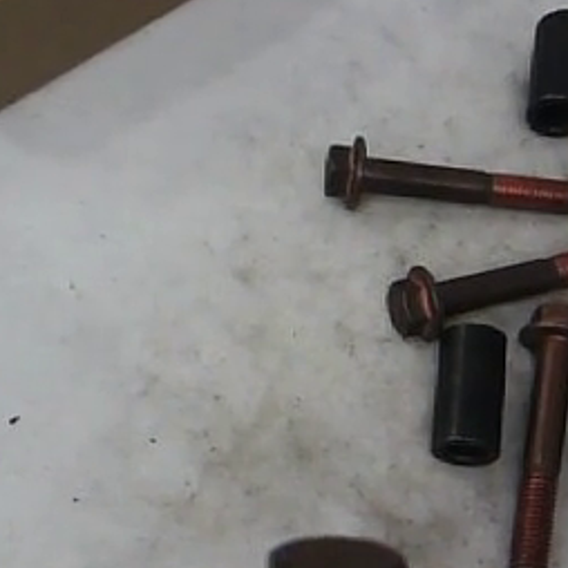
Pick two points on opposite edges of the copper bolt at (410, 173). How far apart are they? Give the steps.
Physical size ≈ 6.7 cm
Edges: (325, 171), (559, 178)
Size in the image = sqrt((559 - 325)^2 + (178 - 171)^2) = 234 px
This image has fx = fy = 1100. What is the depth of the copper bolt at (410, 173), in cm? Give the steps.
Depth = focal length * physical size / size in the image = 1100 * 6.7 / 234 = 31.5 cm
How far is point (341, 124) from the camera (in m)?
0.327
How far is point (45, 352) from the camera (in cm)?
29.2
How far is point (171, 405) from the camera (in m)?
0.288
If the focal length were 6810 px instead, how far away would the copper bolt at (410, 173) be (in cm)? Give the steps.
Depth = focal length * physical size / size in the image = 6810 * 6.7 / 234 = 195.0 cm
